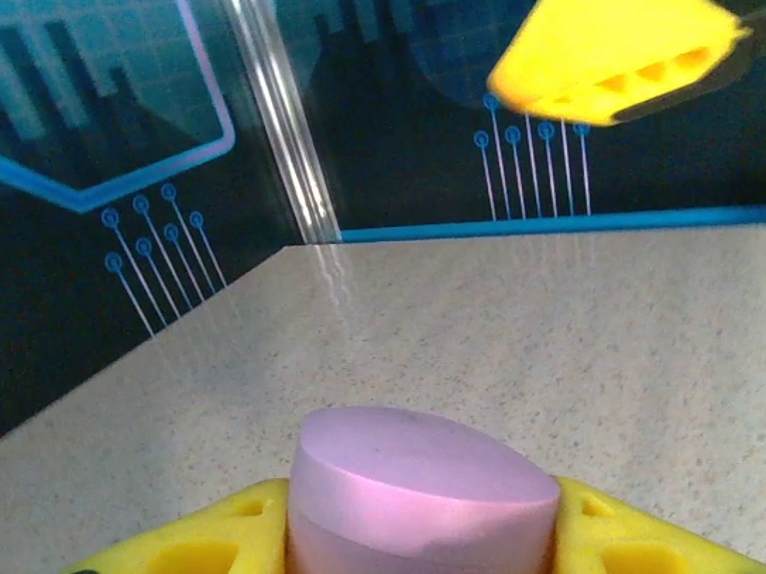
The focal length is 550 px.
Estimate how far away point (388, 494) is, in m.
0.065
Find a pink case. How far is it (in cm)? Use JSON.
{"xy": [416, 501], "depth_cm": 6.4}
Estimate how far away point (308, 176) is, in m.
0.726
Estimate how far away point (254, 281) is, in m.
0.644
